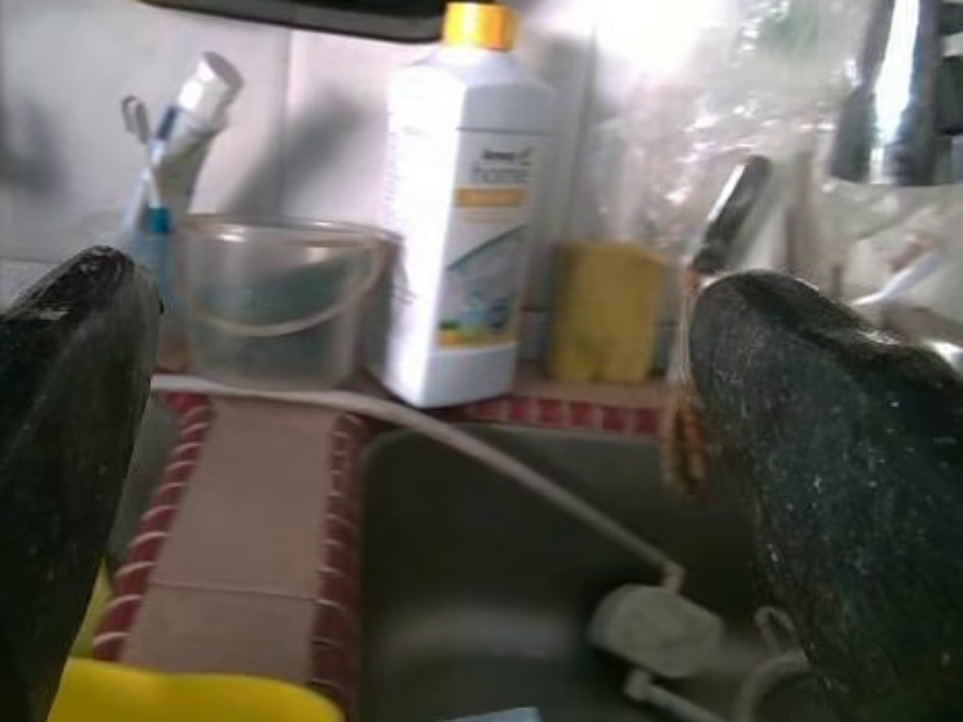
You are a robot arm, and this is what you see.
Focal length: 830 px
To reach the white bottle, which way would the metal tap need to slide across the image, right or left?
1: left 2: right
1
Would a finger opening of 5 centimeters be too small for the white bottle?
1: No 2: Yes
2
